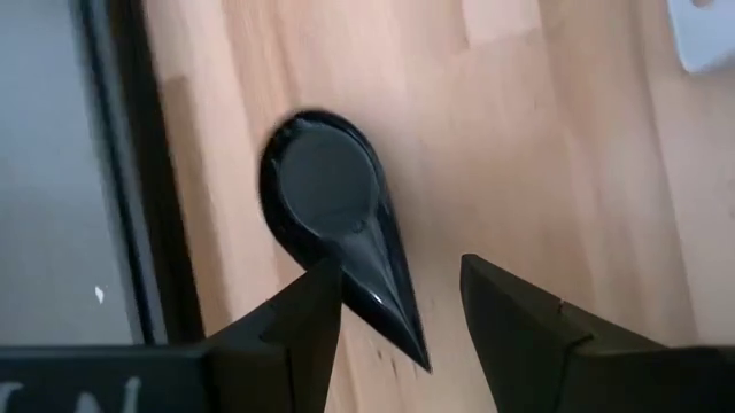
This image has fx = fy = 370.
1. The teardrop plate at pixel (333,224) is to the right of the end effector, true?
nope
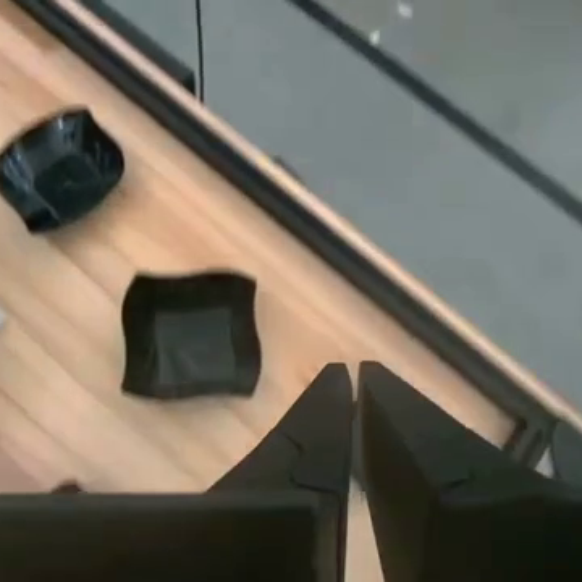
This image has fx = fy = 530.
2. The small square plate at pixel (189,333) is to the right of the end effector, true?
nope
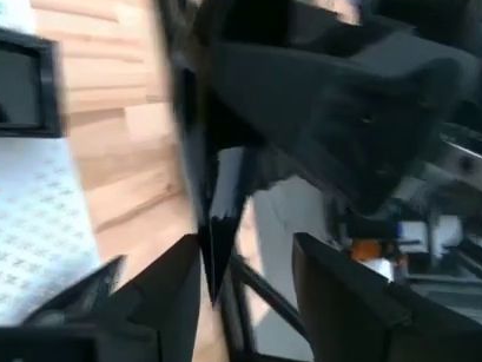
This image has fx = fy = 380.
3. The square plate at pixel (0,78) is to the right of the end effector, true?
nope
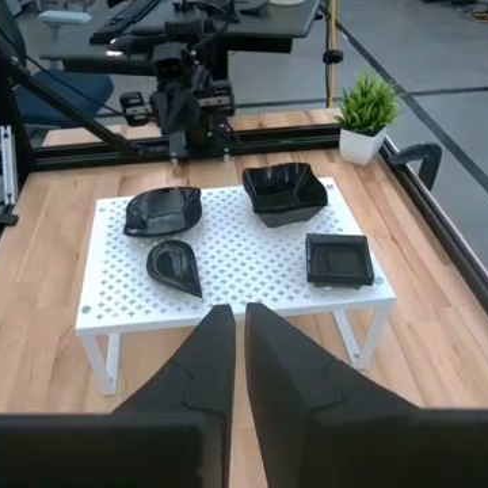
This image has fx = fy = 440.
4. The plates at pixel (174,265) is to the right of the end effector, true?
nope
